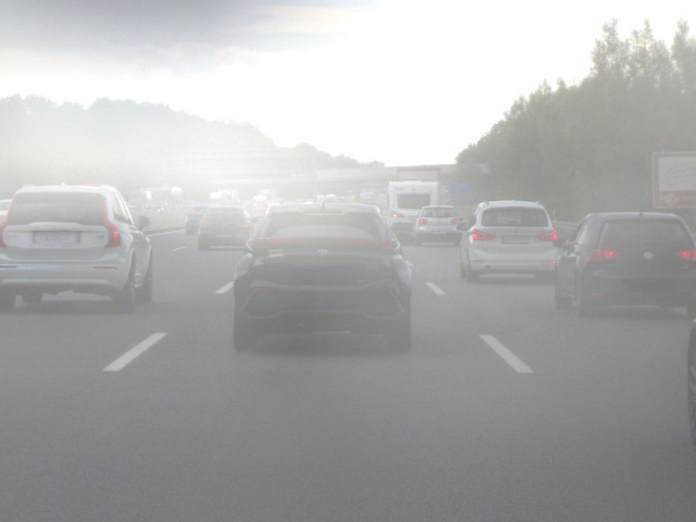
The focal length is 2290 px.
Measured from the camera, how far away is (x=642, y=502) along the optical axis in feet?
39.9

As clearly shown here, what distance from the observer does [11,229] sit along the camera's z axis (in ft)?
96.8

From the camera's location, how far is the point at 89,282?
29.4 meters

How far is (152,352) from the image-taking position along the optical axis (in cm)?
2398

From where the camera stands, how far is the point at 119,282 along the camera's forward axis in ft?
96.9

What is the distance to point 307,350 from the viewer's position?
2155cm

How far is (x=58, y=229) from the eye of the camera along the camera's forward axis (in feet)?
96.5

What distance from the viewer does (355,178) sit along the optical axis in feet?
70.9

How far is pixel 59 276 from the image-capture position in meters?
29.4
